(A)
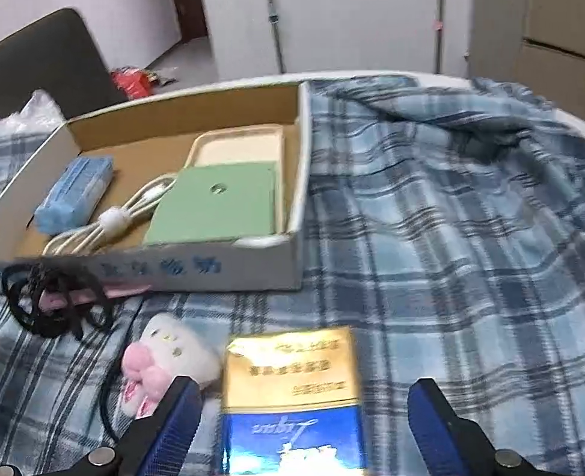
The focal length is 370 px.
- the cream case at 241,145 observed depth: 11.5in
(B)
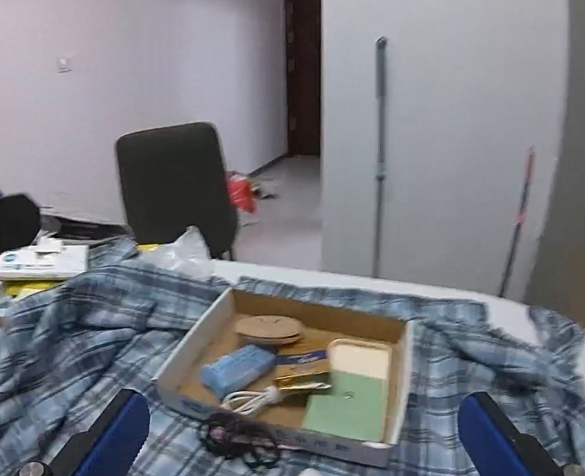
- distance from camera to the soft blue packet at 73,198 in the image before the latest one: 9.2in
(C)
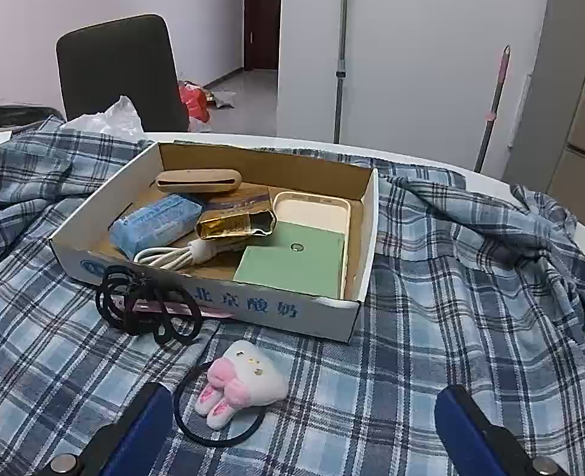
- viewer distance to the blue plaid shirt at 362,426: 7.4in
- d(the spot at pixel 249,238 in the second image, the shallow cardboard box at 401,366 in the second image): 84.9in
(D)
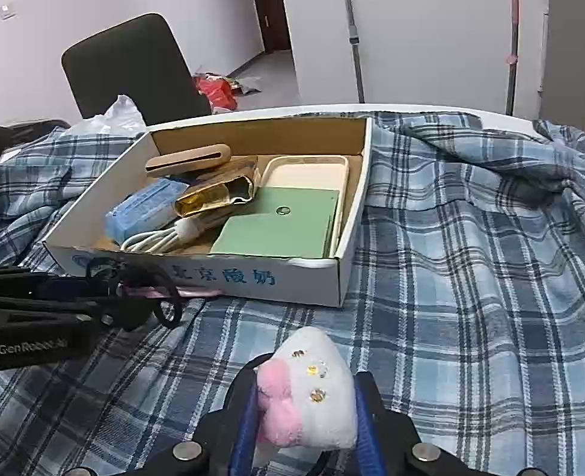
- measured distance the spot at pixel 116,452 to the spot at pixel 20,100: 76.0in
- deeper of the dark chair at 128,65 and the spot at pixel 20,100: the spot at pixel 20,100
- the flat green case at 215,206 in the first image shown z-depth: 8.3in
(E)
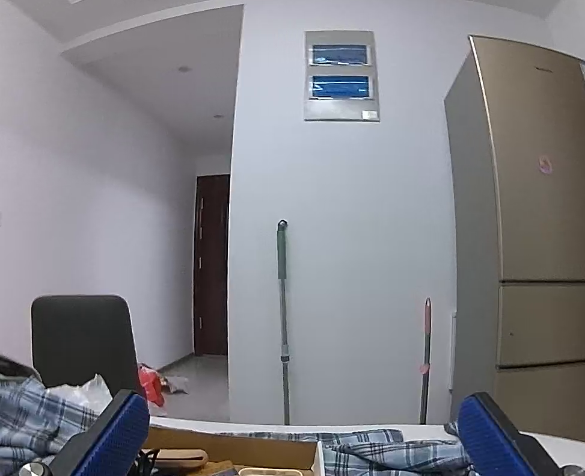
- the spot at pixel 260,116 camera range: 62.8in
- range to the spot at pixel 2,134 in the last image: 58.6in
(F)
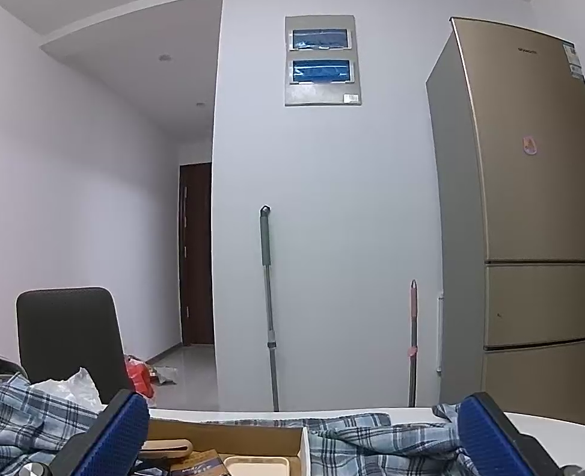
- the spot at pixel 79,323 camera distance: 39.7in
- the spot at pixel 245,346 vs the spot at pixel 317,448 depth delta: 42.3in
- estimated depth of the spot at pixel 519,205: 36.8in
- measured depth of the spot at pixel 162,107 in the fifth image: 121.4in
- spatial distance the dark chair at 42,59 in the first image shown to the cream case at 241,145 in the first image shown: 36.5in
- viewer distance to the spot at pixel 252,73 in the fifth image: 64.1in
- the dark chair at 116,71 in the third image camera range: 36.9in
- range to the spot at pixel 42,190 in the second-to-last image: 73.8in
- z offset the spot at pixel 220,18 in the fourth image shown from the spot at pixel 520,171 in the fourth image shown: 107.2in
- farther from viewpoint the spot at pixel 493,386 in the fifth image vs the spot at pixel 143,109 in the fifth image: the spot at pixel 143,109 in the fifth image
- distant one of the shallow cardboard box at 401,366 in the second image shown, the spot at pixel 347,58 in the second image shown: the spot at pixel 347,58 in the second image shown
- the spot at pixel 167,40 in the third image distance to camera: 38.6in
